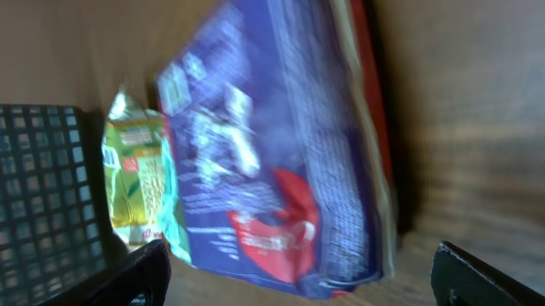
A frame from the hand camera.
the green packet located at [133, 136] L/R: left
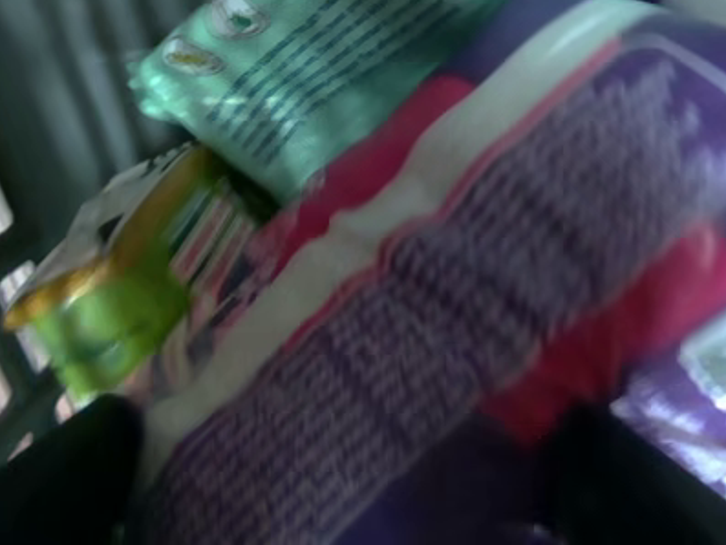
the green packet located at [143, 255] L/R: left
